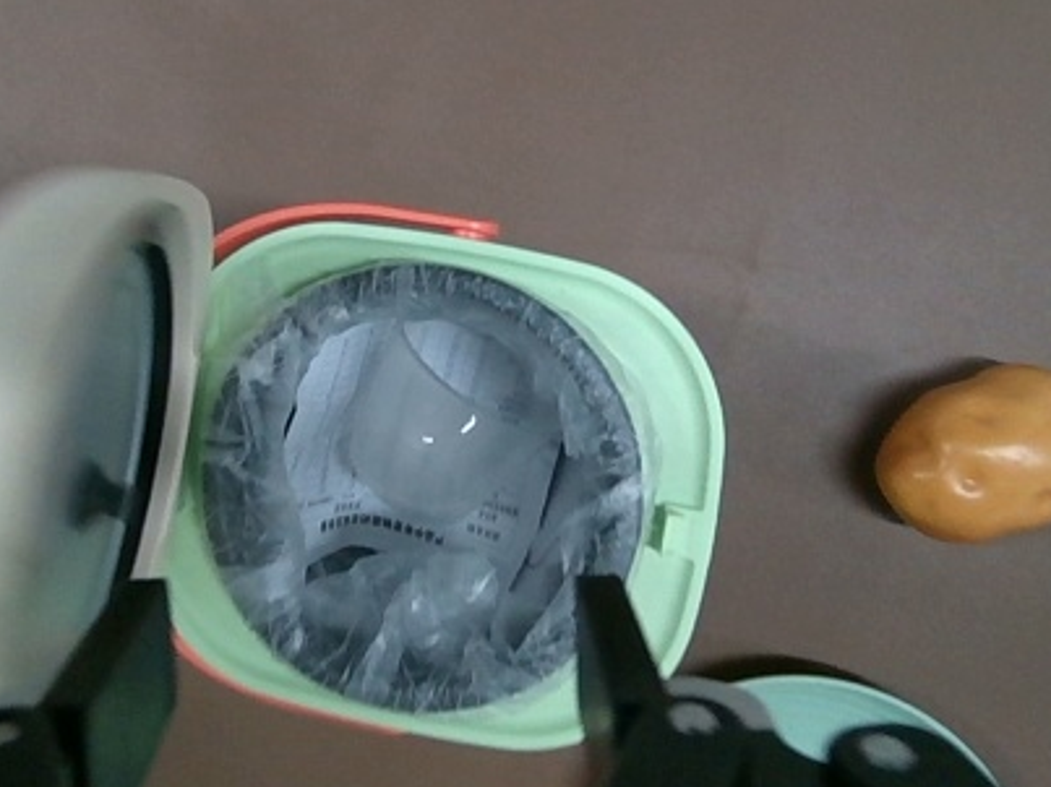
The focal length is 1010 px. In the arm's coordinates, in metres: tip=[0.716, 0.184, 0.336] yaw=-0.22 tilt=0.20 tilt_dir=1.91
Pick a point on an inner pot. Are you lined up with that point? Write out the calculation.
Inner pot: pixel (421, 496)
Going straight down, the gripper lands at: (472, 443)
Gap right in the picture ≈ -0.017 m
Gap up in the picture ≈ -0.017 m
Picture right, in the arm's axes = (cos(yaw), sin(yaw)) = (cos(-0.22), sin(-0.22)) = (0.976, -0.218)
Picture up, in the arm's axes = (-sin(yaw), cos(yaw)) = (0.218, 0.976)
Move = gap right · picture right + gap up · picture up = -0.017 · (0.976, -0.218) + (-0.017) · (0.218, 0.976) = (-0.020, -0.013) m
New position = tip + move = (0.716, 0.184) + (-0.020, -0.013) = (0.696, 0.171) m
Length of the move = √((-0.020)² + (-0.013)²) = 0.024 m
Lined up (within 0.02 m)? 0.024 ≥ 0.02, so no
